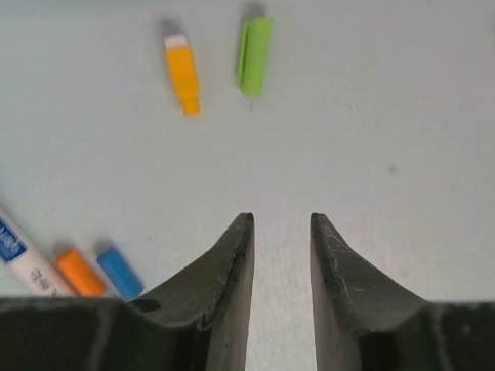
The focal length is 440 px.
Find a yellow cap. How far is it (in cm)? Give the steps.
Location: (178, 53)
Edge pixels: (174, 36), (192, 115)
Span in pixels = √((192 - 174)² + (115 - 36)²) = 81 px
True span ≈ 4.1 cm
Depth = focal length × true span / span in pixels = 440 × 4.1 / 81 = 22.3 cm
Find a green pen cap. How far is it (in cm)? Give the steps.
Location: (257, 28)
Edge pixels: (247, 96), (258, 19)
Span in pixels = √((258 - 247)² + (96 - 19)²) = 78 px
True span ≈ 4.1 cm
Depth = focal length × true span / span in pixels = 440 × 4.1 / 78 = 23.1 cm
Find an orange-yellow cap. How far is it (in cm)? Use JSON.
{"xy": [73, 265], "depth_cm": 23.4}
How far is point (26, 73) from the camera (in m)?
0.214
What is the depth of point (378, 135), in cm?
27.7
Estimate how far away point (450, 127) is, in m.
0.290
